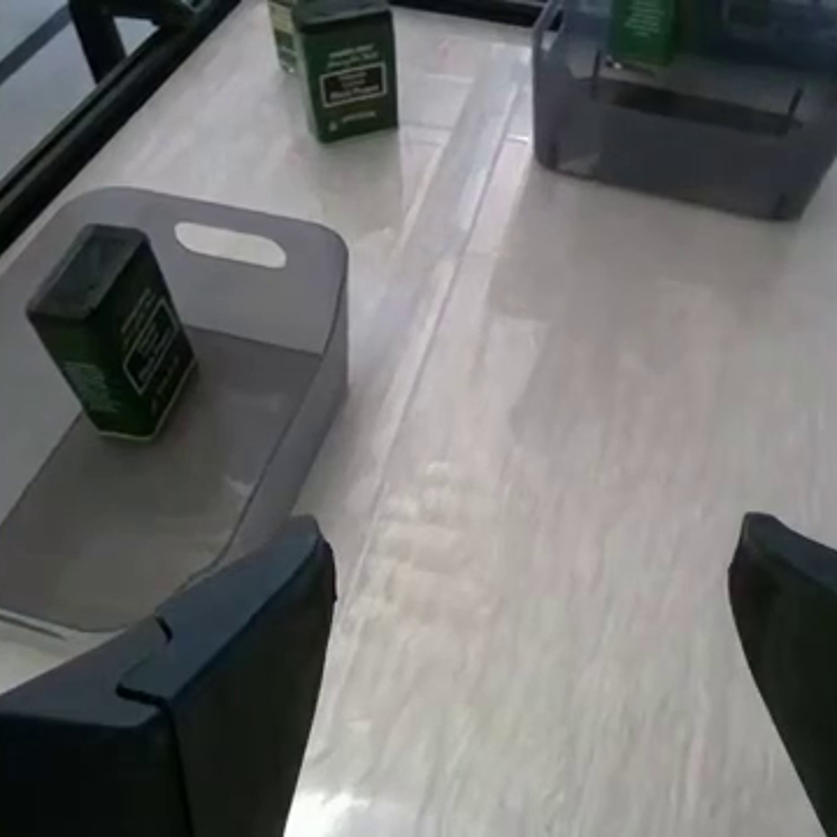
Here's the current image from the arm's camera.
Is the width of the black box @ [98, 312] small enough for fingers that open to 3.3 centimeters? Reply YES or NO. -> NO.
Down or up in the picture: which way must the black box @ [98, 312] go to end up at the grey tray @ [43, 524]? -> Down.
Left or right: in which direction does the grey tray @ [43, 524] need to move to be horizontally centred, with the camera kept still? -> Right.
